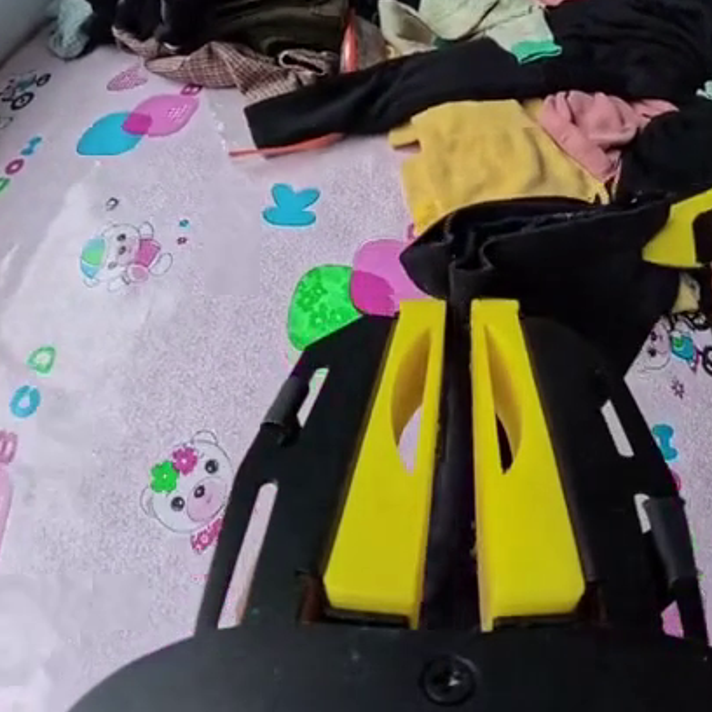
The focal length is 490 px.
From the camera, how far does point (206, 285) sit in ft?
2.004

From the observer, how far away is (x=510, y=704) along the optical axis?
4.6 cm

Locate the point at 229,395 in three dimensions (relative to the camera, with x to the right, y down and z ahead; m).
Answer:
(-0.141, 0.044, 0.542)

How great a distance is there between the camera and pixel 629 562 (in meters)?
0.062

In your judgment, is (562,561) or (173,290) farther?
(173,290)

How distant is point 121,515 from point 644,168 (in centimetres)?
82.5

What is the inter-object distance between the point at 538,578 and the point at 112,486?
52.7 centimetres

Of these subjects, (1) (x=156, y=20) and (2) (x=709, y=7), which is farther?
(1) (x=156, y=20)

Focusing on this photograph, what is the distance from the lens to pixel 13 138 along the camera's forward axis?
2.510 feet

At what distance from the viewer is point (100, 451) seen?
0.509 m

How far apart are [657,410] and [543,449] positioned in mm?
556

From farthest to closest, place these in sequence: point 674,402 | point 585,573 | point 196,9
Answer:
1. point 196,9
2. point 674,402
3. point 585,573

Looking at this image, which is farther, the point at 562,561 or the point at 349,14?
the point at 349,14

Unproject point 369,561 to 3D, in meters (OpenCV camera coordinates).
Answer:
(0.001, 0.030, 0.070)

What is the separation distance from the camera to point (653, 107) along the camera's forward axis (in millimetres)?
651

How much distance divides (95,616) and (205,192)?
0.563 m

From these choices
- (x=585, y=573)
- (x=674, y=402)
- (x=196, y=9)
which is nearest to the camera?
(x=585, y=573)

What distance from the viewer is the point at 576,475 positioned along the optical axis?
0.076m

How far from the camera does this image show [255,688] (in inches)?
2.02

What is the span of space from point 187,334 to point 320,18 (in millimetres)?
600

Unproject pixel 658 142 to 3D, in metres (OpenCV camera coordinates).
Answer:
(0.453, -0.321, 0.603)

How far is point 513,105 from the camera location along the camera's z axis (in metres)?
0.694

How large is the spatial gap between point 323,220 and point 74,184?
1.397ft
